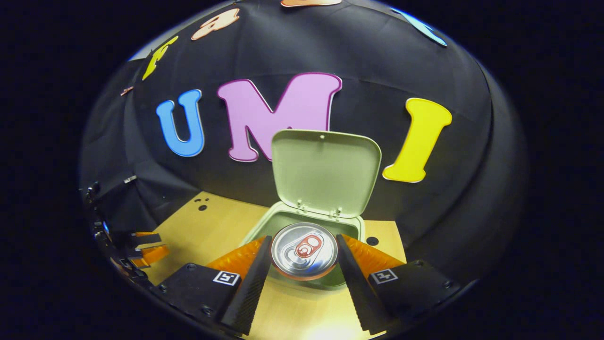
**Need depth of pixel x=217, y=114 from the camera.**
15.4 inches from the camera.

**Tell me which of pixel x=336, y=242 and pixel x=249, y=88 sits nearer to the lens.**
Pixel x=336, y=242 is closer to the camera.

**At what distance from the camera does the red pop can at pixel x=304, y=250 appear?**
Its depth is about 4.5 inches.

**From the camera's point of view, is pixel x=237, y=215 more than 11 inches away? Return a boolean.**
True

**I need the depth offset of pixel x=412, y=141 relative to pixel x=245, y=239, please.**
3.6 inches more distance.

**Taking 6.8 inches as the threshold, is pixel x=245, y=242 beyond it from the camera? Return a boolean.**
True

